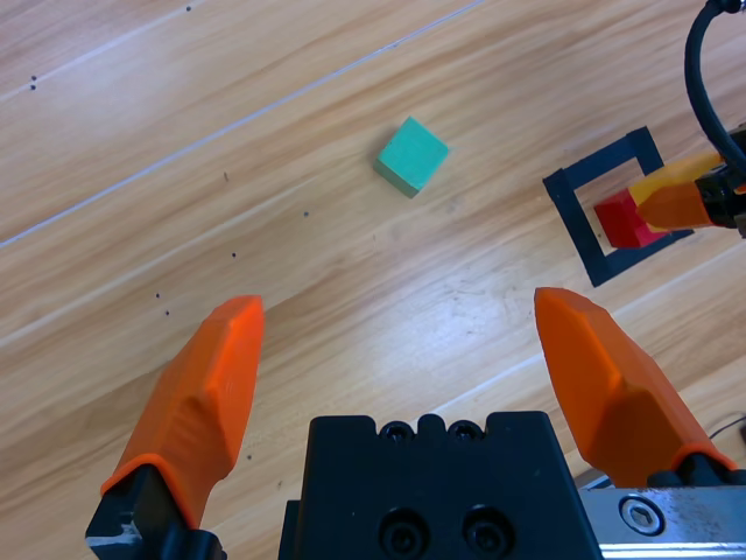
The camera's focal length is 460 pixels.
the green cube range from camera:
336 millimetres
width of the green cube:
41 millimetres
